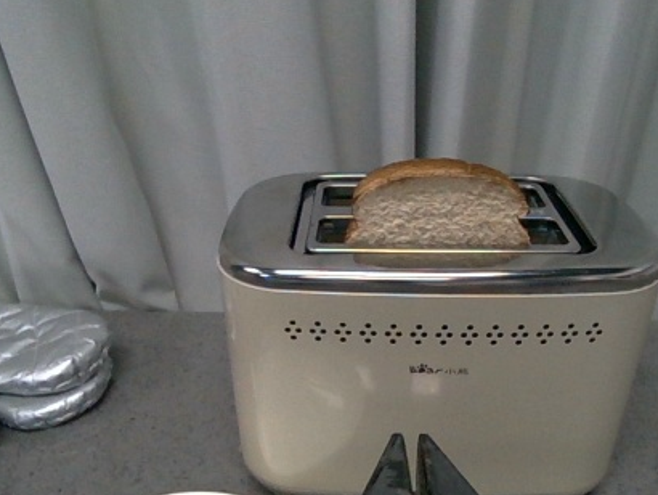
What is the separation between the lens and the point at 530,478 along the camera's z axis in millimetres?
387

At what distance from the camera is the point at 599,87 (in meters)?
0.529

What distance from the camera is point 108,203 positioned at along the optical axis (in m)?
0.582

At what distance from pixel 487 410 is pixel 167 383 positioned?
0.292 meters

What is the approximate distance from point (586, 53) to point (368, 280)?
0.324 metres

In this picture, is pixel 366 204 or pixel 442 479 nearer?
pixel 442 479

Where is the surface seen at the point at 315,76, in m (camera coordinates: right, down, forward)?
(-0.011, -0.138, 0.534)

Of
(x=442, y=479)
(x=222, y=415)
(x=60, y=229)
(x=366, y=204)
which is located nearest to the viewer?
(x=442, y=479)

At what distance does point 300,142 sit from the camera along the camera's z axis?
55.3 cm

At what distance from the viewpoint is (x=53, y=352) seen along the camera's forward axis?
50.4 cm

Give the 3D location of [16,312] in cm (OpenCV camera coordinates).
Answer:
(-27.7, 5.8, 56.7)

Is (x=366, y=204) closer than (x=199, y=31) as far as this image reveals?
Yes

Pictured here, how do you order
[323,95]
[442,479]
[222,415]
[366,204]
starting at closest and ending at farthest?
[442,479] → [366,204] → [222,415] → [323,95]

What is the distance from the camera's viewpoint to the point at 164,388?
535mm

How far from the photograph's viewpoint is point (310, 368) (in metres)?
0.358

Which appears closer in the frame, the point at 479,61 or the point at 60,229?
the point at 479,61

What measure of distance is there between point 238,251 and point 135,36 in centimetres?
29.7

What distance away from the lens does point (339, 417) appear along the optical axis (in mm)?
372

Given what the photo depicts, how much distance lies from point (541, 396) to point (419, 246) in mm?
112

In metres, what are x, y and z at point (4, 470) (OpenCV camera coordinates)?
(-0.238, 0.162, 0.456)

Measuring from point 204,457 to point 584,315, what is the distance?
287 mm

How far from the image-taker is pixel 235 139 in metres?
0.547

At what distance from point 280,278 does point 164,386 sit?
0.835ft
